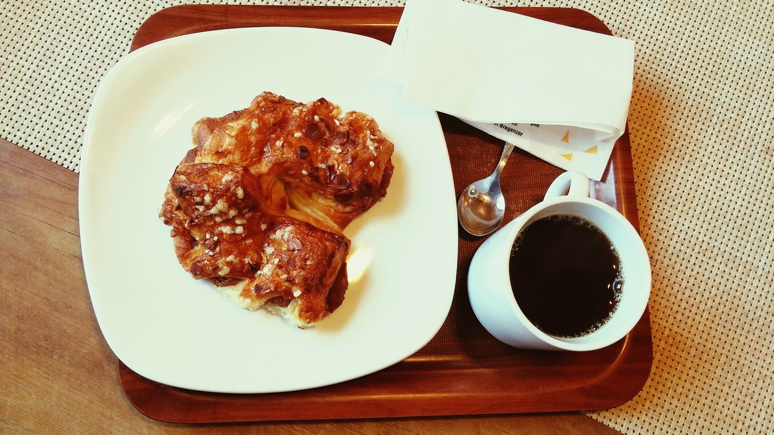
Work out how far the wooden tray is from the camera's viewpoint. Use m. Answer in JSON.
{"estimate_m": 0.428}
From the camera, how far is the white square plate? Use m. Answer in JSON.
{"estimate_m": 0.399}
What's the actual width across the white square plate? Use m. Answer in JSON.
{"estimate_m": 0.245}
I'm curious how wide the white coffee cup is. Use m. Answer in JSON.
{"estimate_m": 0.088}
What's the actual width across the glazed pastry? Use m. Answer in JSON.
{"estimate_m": 0.125}
